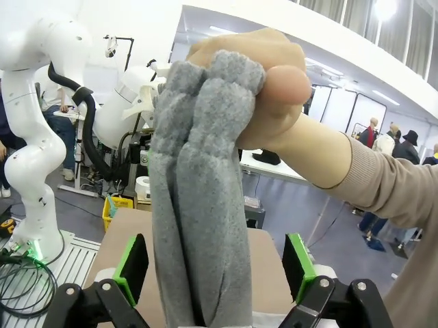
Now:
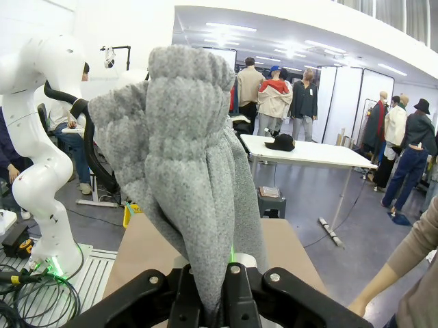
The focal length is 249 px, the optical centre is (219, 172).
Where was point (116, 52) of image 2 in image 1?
[118, 42]
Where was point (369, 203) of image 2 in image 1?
[346, 226]
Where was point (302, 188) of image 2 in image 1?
[281, 202]
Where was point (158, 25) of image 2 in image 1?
[163, 22]
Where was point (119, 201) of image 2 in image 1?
[100, 192]
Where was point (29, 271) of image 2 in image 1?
[9, 252]
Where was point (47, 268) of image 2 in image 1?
[28, 250]
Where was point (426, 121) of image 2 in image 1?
[412, 152]
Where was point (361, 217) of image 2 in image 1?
[337, 238]
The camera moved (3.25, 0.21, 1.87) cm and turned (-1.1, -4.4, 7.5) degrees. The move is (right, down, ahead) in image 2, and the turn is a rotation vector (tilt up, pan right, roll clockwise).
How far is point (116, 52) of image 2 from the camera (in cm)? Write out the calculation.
Same point in image 1: (118, 42)
Lens distortion: too large to triangulate
Estimated depth ~ 226.7 cm
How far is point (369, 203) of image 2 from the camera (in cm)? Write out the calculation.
Same point in image 1: (346, 226)
Lens distortion: too large to triangulate
Estimated depth ~ 303.5 cm
